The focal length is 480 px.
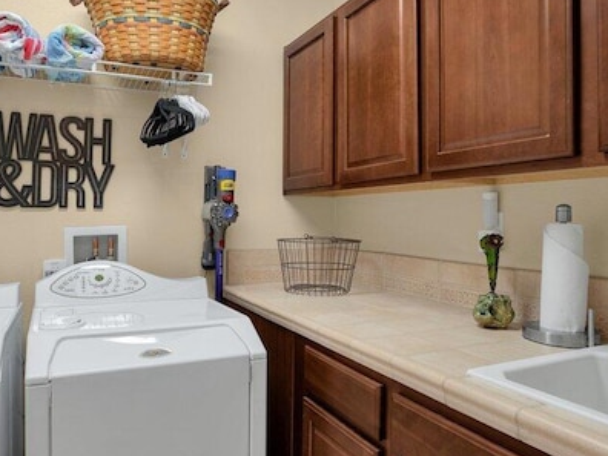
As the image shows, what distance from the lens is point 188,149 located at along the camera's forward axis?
2179 mm

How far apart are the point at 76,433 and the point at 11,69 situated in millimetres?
1309

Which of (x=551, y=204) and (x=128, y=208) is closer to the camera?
(x=551, y=204)

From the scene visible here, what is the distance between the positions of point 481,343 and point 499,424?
1.49ft

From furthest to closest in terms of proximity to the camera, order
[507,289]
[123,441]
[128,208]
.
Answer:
1. [128,208]
2. [507,289]
3. [123,441]

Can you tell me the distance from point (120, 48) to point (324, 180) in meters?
0.94

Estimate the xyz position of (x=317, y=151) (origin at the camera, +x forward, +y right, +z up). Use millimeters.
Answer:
(2116, 49, 326)

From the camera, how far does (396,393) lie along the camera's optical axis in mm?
1185

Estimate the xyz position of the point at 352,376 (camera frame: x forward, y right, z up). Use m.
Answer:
(1.34, 0.13, -0.41)

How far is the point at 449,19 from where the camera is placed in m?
1.47

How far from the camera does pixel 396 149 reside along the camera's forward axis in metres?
1.65

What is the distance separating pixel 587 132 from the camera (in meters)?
1.14

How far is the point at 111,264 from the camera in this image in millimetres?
1793

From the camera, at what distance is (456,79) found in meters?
1.44

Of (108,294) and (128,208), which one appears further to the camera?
(128,208)

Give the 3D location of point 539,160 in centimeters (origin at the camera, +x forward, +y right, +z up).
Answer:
(123, 56, 16)

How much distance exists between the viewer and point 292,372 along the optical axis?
1664mm

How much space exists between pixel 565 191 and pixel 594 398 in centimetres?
60

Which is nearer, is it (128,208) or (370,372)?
(370,372)

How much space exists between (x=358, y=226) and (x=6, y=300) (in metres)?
1.58

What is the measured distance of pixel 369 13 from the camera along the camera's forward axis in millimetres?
1778

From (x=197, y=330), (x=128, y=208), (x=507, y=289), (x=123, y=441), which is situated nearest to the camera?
(x=123, y=441)

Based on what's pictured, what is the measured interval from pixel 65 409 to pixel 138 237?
1035 mm
